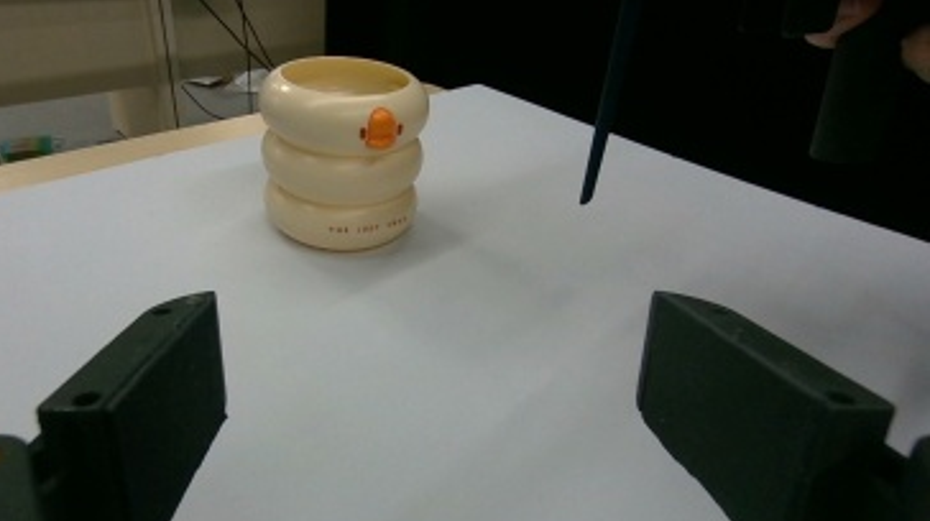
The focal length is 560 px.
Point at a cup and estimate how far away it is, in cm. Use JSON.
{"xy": [343, 154], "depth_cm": 31.6}
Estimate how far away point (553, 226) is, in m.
0.410
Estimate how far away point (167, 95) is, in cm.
167.4
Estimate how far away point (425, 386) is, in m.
0.272
